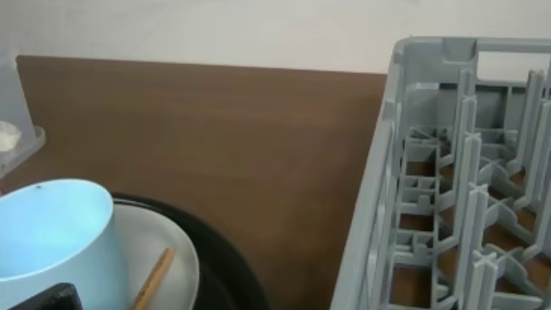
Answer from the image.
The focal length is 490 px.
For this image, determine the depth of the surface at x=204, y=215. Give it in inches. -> 16.1 inches
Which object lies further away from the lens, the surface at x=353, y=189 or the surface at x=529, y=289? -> the surface at x=353, y=189
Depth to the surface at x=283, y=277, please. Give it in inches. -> 13.3 inches
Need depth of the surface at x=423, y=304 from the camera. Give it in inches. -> 11.7 inches
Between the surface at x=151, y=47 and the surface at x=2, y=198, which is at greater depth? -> the surface at x=151, y=47
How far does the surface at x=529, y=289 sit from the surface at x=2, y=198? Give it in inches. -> 12.2 inches
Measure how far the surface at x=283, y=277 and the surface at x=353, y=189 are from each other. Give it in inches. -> 4.4 inches
